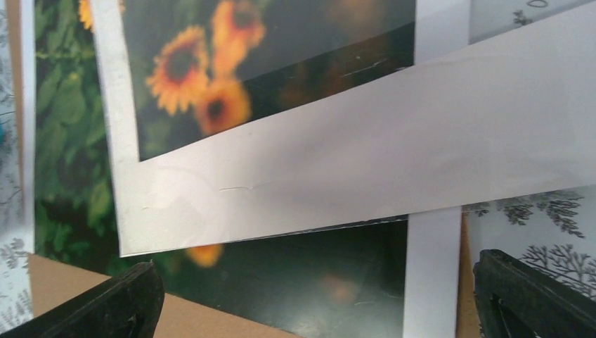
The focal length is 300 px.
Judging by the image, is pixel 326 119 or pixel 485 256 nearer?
pixel 485 256

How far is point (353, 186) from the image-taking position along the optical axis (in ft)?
0.396

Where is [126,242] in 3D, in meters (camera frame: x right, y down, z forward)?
(-0.104, 0.042, 0.180)

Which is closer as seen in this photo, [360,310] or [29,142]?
[360,310]

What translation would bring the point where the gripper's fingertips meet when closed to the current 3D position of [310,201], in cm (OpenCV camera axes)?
(0.3, -2.1, 3.3)

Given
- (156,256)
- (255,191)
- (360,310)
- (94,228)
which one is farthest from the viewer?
(94,228)

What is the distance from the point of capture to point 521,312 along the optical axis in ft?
0.230

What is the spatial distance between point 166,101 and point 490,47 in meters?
0.149

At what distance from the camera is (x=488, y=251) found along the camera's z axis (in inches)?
3.63

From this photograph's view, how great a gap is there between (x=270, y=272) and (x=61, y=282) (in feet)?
0.590

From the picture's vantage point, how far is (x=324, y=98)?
123mm

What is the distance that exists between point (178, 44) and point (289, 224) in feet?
0.364

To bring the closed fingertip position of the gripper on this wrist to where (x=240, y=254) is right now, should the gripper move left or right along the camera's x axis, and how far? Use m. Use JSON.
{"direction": "left", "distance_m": 0.030}

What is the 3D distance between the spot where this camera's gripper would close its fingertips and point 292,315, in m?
0.049

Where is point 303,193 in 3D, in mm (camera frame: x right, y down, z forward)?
(2, 9, 130)

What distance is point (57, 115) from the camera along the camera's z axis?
21.0 centimetres

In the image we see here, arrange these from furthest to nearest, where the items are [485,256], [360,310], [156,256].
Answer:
1. [156,256]
2. [360,310]
3. [485,256]

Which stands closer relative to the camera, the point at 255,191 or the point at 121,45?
the point at 255,191

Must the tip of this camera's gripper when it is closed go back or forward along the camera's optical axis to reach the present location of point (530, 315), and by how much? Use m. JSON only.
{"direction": "back", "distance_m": 0.028}

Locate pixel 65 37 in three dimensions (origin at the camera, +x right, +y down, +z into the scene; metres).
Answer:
(-0.160, -0.091, 0.204)

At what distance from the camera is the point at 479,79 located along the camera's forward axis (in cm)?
10.0

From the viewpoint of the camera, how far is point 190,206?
0.512ft

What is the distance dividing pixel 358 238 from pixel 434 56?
0.072m

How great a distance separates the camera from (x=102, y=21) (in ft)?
0.610

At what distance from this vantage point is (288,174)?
133 millimetres

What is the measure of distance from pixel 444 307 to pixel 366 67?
0.092m

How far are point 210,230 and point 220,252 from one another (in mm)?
12
